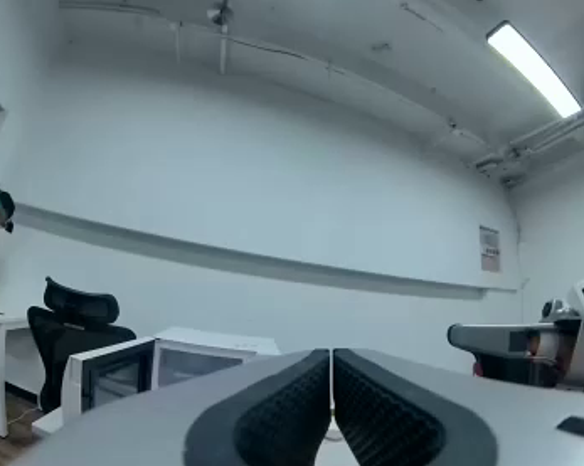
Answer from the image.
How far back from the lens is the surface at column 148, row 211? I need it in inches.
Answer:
68.7
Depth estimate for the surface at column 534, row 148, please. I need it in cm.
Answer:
204.6
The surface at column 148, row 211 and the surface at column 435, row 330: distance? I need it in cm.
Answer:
274.1
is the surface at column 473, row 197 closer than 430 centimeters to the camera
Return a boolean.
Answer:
true
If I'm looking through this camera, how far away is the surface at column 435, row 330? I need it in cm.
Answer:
220.9
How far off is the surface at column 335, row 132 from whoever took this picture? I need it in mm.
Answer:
2279
